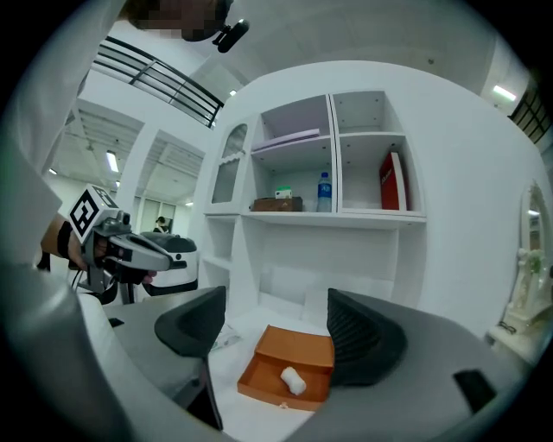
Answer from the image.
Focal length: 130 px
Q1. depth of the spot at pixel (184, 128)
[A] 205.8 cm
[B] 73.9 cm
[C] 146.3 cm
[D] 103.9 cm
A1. [C]

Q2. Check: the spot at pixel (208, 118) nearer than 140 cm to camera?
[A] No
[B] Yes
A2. [A]

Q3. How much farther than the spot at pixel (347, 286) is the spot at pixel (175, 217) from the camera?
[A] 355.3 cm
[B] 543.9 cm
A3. [A]

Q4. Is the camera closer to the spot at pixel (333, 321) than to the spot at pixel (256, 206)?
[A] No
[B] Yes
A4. [B]

